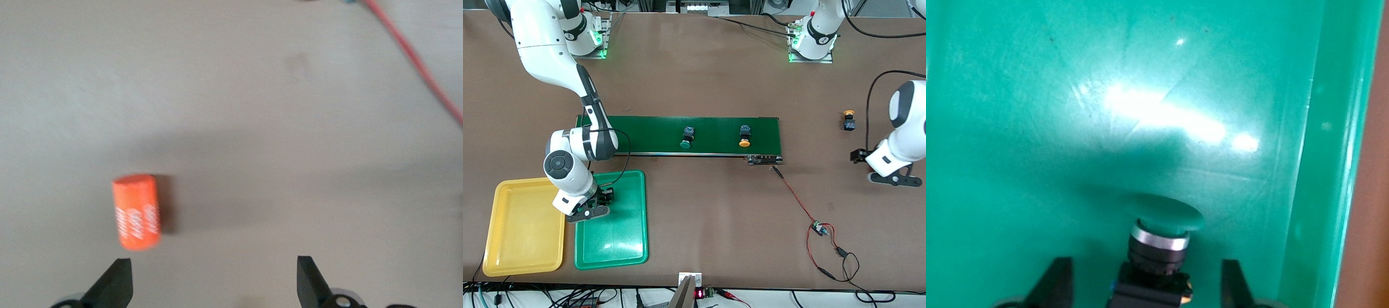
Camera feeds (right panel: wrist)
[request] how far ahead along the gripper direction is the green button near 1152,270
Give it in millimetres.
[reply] About 13 millimetres.
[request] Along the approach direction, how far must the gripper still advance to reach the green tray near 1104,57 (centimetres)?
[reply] Estimated 4.7 centimetres.
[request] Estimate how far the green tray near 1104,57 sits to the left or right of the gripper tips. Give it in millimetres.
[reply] About 26 millimetres to the left.
